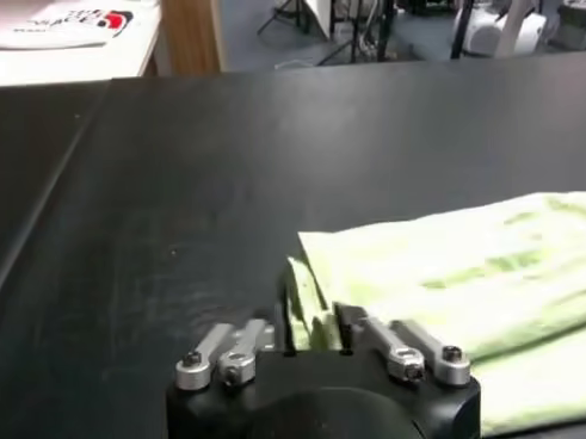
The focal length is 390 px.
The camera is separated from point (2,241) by 34.0 cm.
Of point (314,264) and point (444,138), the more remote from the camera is point (444,138).
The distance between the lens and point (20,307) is 28.8 cm.
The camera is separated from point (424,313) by 26.6 cm.
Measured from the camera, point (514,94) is 54.5 cm away.
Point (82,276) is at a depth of 30.9 cm.
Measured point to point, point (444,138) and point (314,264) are 26.8 cm apart.
